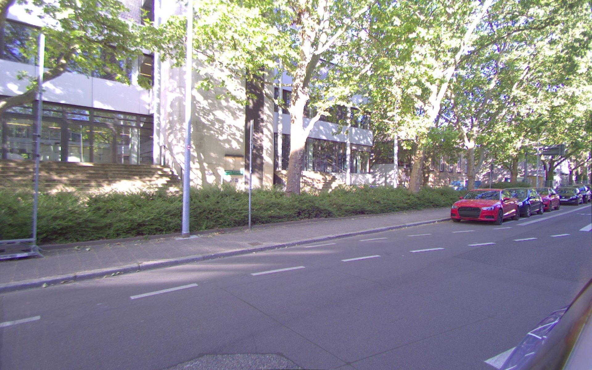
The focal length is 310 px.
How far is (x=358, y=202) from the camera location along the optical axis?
13161mm

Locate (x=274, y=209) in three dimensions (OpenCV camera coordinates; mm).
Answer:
(-580, 907, 10339)

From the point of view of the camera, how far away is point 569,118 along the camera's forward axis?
90.5 feet

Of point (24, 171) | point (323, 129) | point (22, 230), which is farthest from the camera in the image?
point (323, 129)

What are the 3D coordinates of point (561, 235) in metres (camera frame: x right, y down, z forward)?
(7.98, 1.55, 9.08)

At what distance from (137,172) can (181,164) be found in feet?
7.49

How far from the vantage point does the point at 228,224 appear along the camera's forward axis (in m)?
9.11

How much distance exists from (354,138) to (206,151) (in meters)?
19.6

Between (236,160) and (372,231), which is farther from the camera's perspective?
(236,160)

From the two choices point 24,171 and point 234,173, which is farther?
point 234,173

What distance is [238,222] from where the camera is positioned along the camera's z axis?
927cm

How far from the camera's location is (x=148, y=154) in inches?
848

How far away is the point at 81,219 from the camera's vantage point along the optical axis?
681cm

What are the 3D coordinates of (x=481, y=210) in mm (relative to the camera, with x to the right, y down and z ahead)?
(7459, 1094, 12030)

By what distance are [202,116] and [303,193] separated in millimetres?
8297

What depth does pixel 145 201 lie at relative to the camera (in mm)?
8881

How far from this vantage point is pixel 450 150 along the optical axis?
46453 millimetres

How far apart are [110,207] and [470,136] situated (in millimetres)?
28743

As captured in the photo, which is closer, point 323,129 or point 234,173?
point 234,173

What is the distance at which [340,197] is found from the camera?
523 inches

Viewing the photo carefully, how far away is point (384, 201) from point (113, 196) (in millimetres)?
11045

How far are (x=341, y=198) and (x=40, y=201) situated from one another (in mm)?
10040

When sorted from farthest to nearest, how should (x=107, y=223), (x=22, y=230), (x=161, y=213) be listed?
(x=161, y=213)
(x=107, y=223)
(x=22, y=230)
